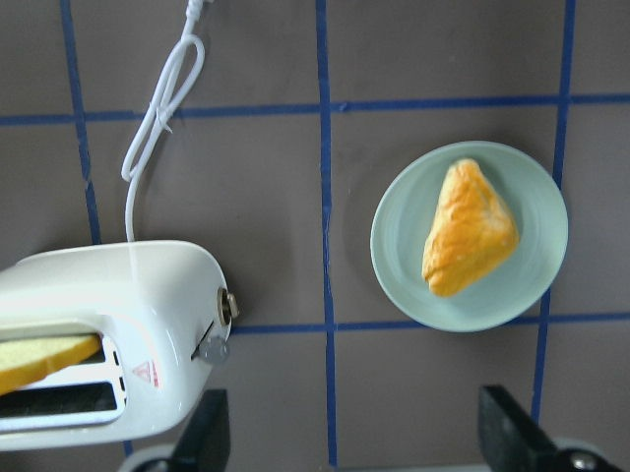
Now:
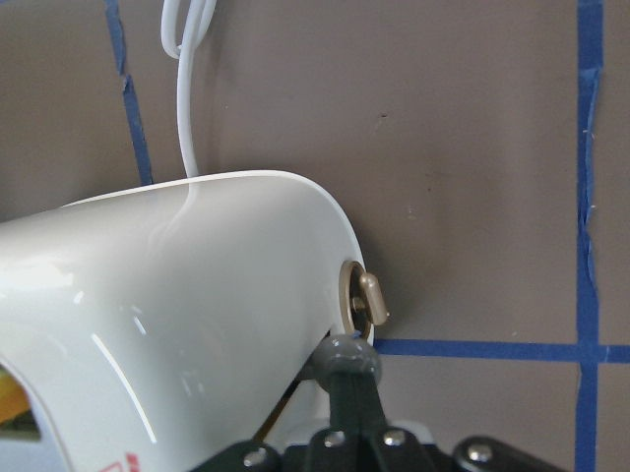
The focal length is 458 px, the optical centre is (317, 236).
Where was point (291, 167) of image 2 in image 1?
[188, 238]
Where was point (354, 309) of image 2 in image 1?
[224, 310]
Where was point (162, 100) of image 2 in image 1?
[112, 197]
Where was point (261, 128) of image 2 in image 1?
[172, 217]
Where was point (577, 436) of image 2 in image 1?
[326, 367]
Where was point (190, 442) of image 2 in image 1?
[175, 353]
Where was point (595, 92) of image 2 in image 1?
[327, 215]
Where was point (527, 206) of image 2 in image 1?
[302, 261]
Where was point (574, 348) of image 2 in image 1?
[323, 325]
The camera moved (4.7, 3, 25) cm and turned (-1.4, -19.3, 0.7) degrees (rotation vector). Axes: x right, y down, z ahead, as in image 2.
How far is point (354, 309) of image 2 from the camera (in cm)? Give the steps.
In image 1: (224, 310)
Lens distortion: small
Without the rotation = (224, 310) rotated by (1.4, 19.3, -0.7) degrees = (381, 298)
Shift in x = 381 - 354 = 27 px
Pixels from centre = 381 - 317 = 64 px
Depth = (focal length * move right - pixels from centre * move ahead) / shift = (458 * 4.7 - 64 * 25) / 27 = (2152.6 - 1600) / 27 = 552.6 / 27 = 20.5 cm
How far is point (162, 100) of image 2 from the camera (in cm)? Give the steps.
In image 1: (112, 197)
Lens distortion: small
Without the rotation = (112, 197) rotated by (1.4, 19.3, -0.7) degrees = (278, 191)
Shift in x = 278 - 162 = 116 px
Pixels from centre = 278 - 317 = -39 px
Depth = (focal length * move right - pixels from centre * move ahead) / shift = (458 * 4.7 - (-39) * 25) / 116 = (2152.6 - (-975)) / 116 = 3127.6 / 116 = 27.0 cm
